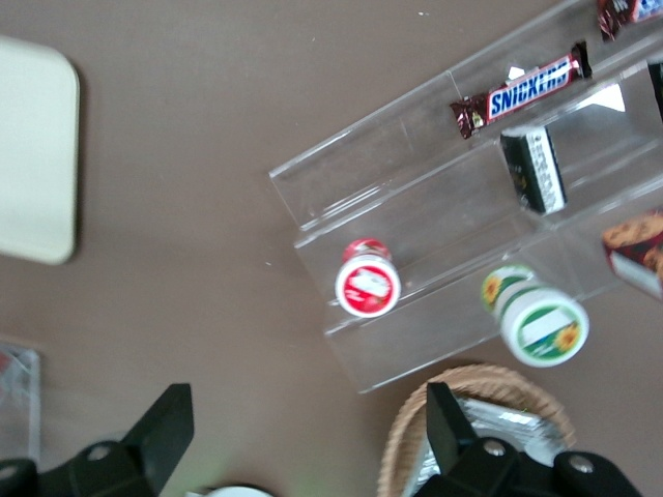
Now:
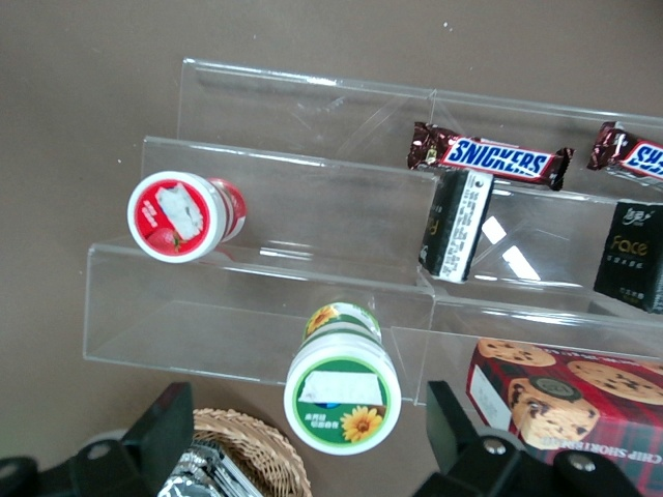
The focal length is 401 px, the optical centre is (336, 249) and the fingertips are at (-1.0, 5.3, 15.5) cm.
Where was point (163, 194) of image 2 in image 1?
[354, 280]
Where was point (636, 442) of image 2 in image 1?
out of view
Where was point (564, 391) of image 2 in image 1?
out of view
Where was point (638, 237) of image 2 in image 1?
out of view
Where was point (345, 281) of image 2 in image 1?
[489, 257]
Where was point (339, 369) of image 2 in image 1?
[535, 318]
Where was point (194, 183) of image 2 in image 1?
[366, 263]
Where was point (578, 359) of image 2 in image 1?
out of view
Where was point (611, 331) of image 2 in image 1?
out of view
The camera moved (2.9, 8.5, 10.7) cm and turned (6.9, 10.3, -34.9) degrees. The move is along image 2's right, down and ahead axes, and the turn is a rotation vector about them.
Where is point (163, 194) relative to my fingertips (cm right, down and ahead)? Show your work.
Same point in image 1: (354, 280)
Lens distortion: small
With the camera's turn undone = (354, 280) rotated by (-6.9, -10.3, 34.9) degrees = (249, 310)
Shift in y = 310 − 194 = 116 px
Pixels from centre = 310 − 249 = 61 px
Depth = (focal length × move down − pixels from centre × move ahead) ÷ shift = (401 × 8.5 − 61 × 10.7) ÷ 116 = (3408.5 − 652.7) ÷ 116 = 2755.8 ÷ 116 = 23.8 cm
Right of the camera = (x − centre x) × depth ÷ focal length = (163 − 336) × 23.8 ÷ 401 = -10.3 cm
Down from the camera = (y − centre y) × depth ÷ focal length = (194 − 249) × 23.8 ÷ 401 = -3.3 cm
Offset = (right, down, depth) − fingertips = (-10.3, -3.3, 23.8) − (-1.0, 5.3, 15.5) = (-9.3, -8.6, 8.3) cm
Is that point where the fingertips would close? no
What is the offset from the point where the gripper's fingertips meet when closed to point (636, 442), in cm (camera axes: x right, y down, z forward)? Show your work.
Same point in image 1: out of view, so can't triangulate
Depth ≈ 18.5 cm
Right of the camera ≈ 14.0 cm
Down from the camera ≈ 9.1 cm
Offset = (right, down, depth) − fingertips = (14.0, 9.1, 18.5) − (-1.0, 5.3, 15.5) = (15.0, 3.8, 3.0) cm
Is that point where the fingertips would close? no
